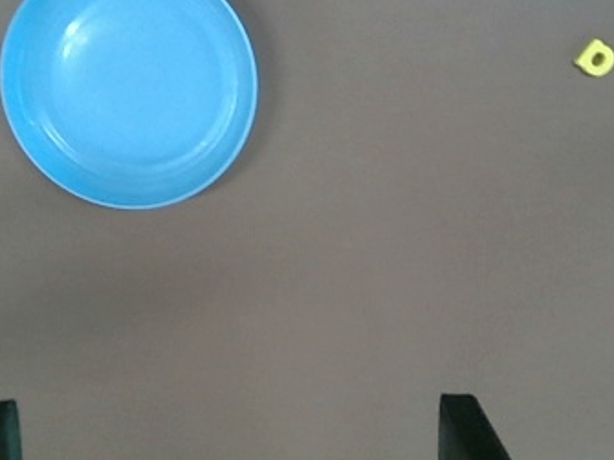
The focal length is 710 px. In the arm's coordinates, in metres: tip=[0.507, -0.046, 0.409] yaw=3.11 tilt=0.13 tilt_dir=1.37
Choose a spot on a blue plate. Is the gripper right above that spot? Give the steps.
Blue plate: at (129, 65)
Spot straight below the gripper: (277, 109)
Error right in the image: about -0.116 m
Error up in the image: about 0.038 m
Image right, in the arm's axes = (cos(yaw), sin(yaw)) = (cos(3.11), sin(3.11)) = (-1.000, 0.032)
Image up, in the arm's axes = (-sin(yaw), cos(yaw)) = (-0.032, -1.000)
Move = error right * image right + error up * image up = -0.116 * (-1.000, 0.032) + 0.038 * (-0.032, -1.000) = (0.115, -0.042) m
New position = tip + move = (0.507, -0.046) + (0.115, -0.042) = (0.622, -0.088) m
Distance to move = sqrt(0.115^2 + (-0.042)^2) = 0.122 m
Lined up (within 0.02 m)? 0.122 >= 0.02, so no
